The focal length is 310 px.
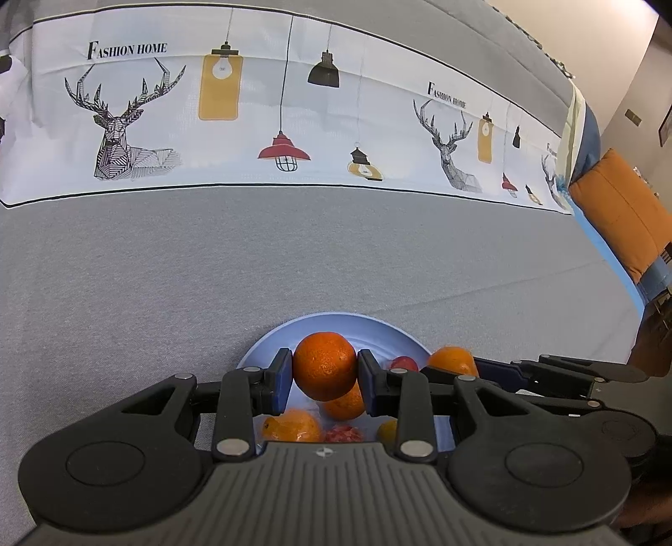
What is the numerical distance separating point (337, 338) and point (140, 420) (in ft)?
0.336

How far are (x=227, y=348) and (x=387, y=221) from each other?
282mm

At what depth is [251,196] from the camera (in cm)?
36.9

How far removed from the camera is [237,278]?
28.9cm

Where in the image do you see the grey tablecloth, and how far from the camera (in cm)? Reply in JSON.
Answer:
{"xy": [168, 272], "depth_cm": 26.7}

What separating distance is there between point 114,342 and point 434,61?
692 mm

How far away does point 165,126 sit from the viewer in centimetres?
35.9

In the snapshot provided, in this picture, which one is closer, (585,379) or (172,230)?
(585,379)

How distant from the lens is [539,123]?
72.4 centimetres

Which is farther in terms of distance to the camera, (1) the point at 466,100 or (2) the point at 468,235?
(1) the point at 466,100

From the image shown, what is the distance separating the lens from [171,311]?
9.63 inches

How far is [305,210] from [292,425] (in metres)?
0.269

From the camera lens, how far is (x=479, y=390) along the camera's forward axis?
8.6cm

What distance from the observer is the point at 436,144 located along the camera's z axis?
58.0 cm

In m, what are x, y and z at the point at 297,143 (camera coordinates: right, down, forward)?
(-0.046, -0.209, 0.447)

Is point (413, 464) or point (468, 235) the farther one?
point (468, 235)

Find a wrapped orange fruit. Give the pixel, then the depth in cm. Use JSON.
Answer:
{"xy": [452, 359], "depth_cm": 18.4}

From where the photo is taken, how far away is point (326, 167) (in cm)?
45.8

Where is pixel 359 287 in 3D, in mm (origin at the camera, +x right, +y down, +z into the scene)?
(34, 8, 329)
